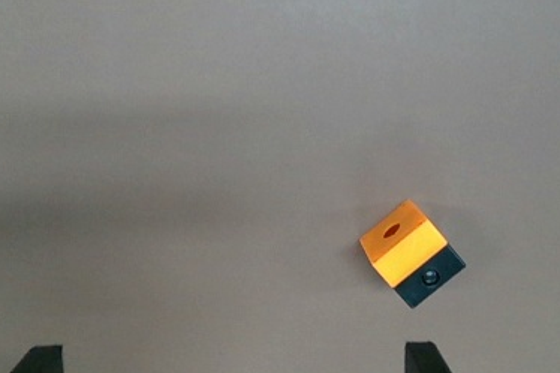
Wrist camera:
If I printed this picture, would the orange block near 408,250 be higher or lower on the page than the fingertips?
higher
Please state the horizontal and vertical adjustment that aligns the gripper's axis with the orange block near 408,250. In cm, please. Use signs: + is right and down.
[14.8, 9.6]
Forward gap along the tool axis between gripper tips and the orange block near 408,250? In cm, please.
39.6
